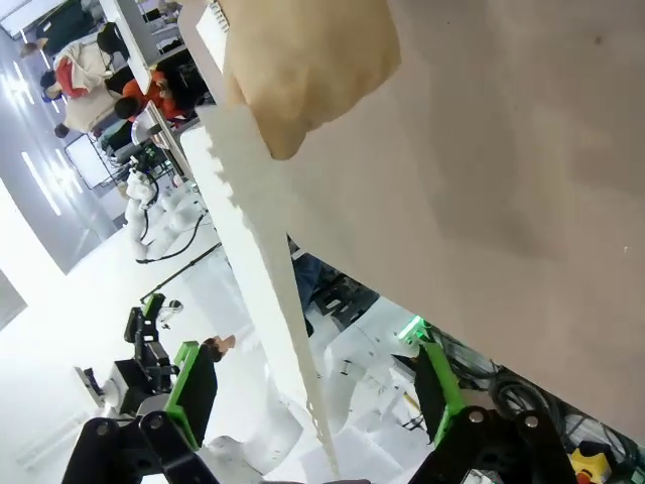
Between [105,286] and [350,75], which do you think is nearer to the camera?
[350,75]

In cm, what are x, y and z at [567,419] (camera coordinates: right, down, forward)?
(48.9, 33.5, 55.9)

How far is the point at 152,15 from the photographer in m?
3.071

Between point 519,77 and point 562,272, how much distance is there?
151 millimetres

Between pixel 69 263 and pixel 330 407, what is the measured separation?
3.993 metres

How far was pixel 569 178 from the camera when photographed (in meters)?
0.193

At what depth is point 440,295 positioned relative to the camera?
0.439m

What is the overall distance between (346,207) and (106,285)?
352.4 centimetres

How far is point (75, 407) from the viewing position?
9.653 feet

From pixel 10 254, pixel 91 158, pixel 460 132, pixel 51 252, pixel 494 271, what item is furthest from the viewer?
pixel 91 158

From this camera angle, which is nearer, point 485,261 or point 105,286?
point 485,261

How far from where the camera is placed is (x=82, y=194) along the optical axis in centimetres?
423.7

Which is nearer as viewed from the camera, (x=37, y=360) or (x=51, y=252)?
(x=37, y=360)

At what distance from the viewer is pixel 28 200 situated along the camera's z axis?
3286 millimetres

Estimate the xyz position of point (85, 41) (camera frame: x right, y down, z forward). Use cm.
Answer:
(-227.3, -200.8, 256.2)

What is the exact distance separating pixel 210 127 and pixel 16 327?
162.63 inches

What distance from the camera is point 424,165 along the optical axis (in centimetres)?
31.7

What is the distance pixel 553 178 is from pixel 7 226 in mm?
4233

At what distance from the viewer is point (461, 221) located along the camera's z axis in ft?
1.049

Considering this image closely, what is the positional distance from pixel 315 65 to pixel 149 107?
6.728 ft

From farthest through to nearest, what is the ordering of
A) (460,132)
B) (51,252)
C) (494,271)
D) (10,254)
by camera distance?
(51,252) → (10,254) → (494,271) → (460,132)

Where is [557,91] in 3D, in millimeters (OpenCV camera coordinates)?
(135, -92, 165)

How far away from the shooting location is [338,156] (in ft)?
1.450
